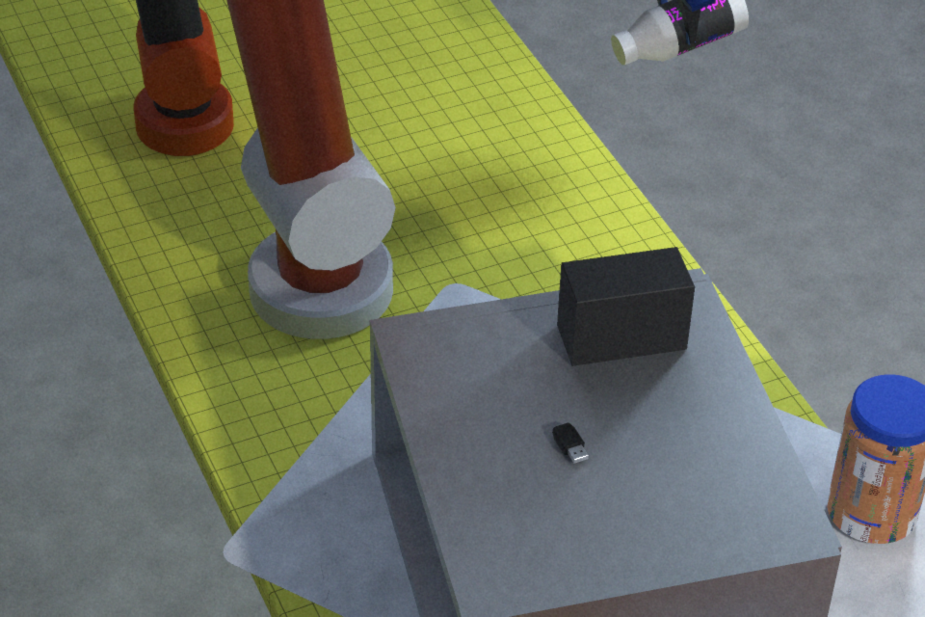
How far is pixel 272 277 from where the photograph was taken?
1.91 m

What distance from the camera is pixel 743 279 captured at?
3311 mm

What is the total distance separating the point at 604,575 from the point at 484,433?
16.3 centimetres

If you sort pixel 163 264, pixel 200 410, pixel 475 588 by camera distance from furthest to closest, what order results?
pixel 163 264
pixel 200 410
pixel 475 588

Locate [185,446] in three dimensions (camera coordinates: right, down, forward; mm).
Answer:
(-406, 203, 3025)

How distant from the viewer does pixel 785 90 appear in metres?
3.68

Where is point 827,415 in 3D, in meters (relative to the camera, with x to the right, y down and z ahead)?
(0.547, 0.160, 3.095)

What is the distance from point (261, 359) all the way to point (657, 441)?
17.44 inches

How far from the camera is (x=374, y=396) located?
1.73m

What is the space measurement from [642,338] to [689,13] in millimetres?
381

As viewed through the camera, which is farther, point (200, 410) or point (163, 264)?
point (163, 264)

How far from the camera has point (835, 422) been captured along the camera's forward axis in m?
3.08

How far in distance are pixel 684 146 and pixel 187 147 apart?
1.62 meters

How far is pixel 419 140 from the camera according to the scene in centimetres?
211.2

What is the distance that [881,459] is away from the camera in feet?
5.43

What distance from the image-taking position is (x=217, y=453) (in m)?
1.79

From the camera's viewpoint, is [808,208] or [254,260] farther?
[808,208]

